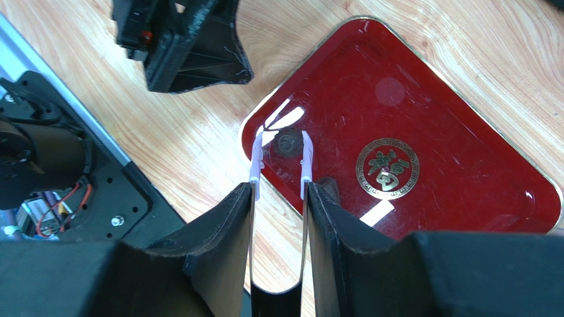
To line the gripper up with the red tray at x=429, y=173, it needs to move 13.5 cm to the right.
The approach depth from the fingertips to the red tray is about 6.7 cm.
